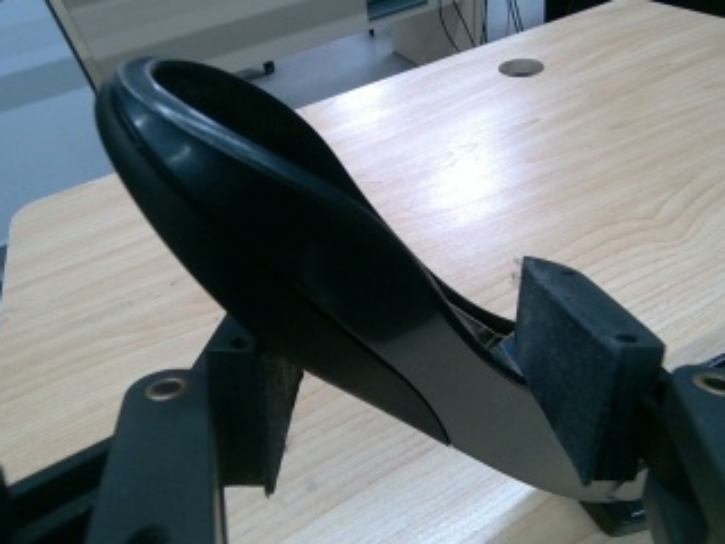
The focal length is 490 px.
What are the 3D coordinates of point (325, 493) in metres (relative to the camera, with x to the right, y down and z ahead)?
(-0.018, 0.109, 0.242)

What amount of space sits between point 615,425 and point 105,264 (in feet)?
1.334

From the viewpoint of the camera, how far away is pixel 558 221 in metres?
0.361

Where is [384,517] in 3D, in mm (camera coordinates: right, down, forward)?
(10, 115, 230)

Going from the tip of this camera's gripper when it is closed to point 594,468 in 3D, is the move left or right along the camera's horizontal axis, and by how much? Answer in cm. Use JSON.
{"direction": "right", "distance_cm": 2.7}

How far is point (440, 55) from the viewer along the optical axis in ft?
5.822

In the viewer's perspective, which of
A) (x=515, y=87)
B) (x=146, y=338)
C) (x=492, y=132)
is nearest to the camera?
(x=146, y=338)

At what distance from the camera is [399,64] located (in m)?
2.026

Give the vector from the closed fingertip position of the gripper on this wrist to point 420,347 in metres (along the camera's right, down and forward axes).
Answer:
(0.000, 0.005, -0.031)

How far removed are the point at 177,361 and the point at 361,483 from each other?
0.472 ft

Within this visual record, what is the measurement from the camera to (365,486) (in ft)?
0.793

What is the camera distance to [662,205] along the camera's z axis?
357 millimetres

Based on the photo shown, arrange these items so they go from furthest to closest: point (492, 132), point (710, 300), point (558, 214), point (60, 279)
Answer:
point (492, 132) > point (60, 279) > point (558, 214) > point (710, 300)

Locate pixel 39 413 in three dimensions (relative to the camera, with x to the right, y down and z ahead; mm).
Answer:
(-198, 87, 298)

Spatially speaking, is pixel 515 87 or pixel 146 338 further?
pixel 515 87

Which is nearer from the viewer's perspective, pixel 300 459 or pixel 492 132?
pixel 300 459

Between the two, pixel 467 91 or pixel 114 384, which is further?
pixel 467 91

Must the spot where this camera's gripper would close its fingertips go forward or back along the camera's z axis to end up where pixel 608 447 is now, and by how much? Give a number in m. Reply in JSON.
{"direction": "back", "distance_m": 0.038}

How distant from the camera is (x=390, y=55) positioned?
2.103 metres

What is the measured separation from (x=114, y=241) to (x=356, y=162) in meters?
0.223

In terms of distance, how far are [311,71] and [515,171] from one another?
1.875 meters

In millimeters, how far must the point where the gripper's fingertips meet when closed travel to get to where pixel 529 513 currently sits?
163

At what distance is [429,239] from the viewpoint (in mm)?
365

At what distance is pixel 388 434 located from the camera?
0.259 metres

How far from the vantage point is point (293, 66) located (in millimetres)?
2152

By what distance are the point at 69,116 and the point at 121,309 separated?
44.33 inches

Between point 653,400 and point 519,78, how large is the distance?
531mm
